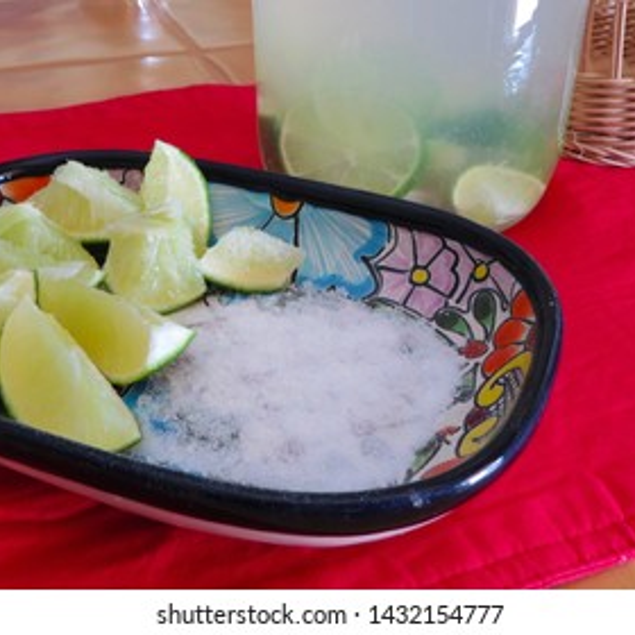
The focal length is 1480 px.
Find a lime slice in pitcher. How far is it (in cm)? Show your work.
Pixel: (352, 144)
Opposite edges: (280, 134), (420, 155)
Size in pixels = sqrt((420 - 280)^2 + (155 - 134)^2) = 142 px
Actual size ≈ 5.0 cm
Depth = focal length * actual size / size in pixels = 1480 * 5.0 / 142 = 52.1 cm
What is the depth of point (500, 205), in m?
0.537
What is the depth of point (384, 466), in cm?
41.7
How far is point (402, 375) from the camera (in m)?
0.453
